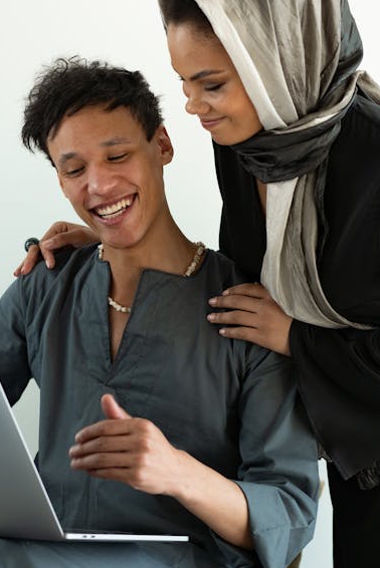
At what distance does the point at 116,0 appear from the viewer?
2.47 meters

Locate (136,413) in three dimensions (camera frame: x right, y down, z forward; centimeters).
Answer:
(-8, 20, 191)

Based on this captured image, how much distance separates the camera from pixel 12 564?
1.64 metres

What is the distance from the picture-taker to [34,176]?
2552mm

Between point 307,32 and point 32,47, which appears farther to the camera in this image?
point 32,47

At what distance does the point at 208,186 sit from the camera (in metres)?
2.53

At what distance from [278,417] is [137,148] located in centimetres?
46

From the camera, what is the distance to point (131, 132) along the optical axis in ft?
6.28

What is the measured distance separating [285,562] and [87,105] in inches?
28.6

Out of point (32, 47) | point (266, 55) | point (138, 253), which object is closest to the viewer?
point (266, 55)

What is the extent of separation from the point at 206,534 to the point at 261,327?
304 millimetres

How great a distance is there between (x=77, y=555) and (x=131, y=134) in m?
0.63

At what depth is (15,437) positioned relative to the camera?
156 cm

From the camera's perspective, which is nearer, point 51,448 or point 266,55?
point 266,55

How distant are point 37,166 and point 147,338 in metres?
0.75

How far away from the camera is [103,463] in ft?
5.33

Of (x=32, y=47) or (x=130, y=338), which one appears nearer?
(x=130, y=338)

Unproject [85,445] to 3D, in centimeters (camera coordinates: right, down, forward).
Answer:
(-13, 21, 163)

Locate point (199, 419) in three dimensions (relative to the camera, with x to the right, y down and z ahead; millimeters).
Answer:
(14, 200, 1877)

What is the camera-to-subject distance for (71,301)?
6.66ft

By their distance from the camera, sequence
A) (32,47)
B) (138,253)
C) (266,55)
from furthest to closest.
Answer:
1. (32,47)
2. (138,253)
3. (266,55)

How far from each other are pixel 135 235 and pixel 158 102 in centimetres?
23

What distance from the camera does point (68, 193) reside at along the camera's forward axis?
1929mm
